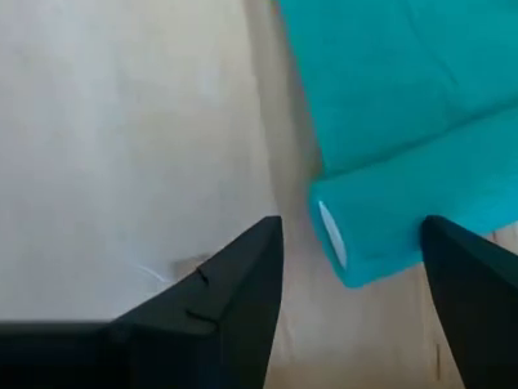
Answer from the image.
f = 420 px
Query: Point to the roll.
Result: (476, 183)
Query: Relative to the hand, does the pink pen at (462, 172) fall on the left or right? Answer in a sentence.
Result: The camera can't see the pink pen from here.
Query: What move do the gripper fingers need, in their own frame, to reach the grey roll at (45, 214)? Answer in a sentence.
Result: I can't see the grey roll here.
